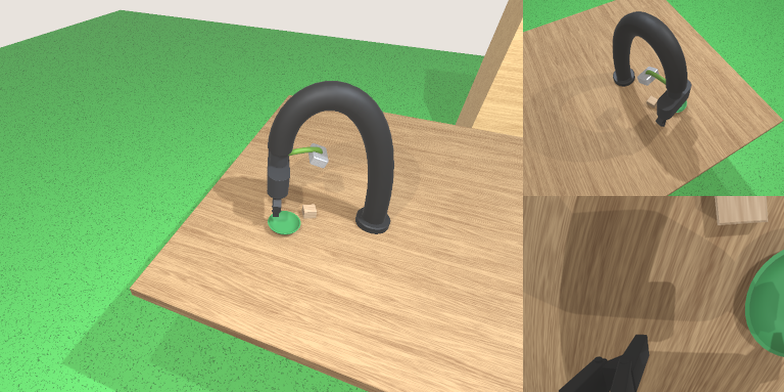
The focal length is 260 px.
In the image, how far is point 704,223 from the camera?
0.168m

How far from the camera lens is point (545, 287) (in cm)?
22.0

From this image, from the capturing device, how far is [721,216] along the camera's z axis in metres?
0.138

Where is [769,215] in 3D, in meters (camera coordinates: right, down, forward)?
(0.076, -0.053, 0.155)

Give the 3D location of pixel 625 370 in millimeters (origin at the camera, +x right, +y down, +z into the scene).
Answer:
(-15, 39, 127)

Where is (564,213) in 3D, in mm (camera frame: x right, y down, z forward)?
(-72, -62, 189)

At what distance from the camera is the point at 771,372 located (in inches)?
7.87

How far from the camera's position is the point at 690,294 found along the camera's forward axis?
0.622ft

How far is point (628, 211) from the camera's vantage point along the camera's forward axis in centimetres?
17.7

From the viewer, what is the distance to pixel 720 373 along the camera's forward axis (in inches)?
8.30

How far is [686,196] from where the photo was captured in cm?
16.4

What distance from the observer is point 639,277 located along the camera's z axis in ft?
0.637
